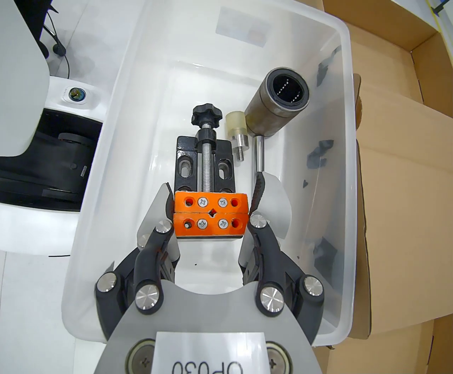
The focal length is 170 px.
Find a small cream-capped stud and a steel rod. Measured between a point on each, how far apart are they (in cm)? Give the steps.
Small cream-capped stud: pixel (237, 129), depth ≈ 20.5 cm
Steel rod: pixel (259, 156), depth ≈ 22.1 cm
Offset in the image plane ≈ 4.3 cm
Depth offset = 22.1 - 20.5 = 1.6 cm
Total distance = √(offset in the image plane² + depth offset²) = √(4.3² + 1.6²) = 4.6 cm
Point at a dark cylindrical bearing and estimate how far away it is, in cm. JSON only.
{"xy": [278, 103], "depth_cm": 16.1}
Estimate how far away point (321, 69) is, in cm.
17.6
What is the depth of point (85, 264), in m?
0.104
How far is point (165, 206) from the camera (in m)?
0.104
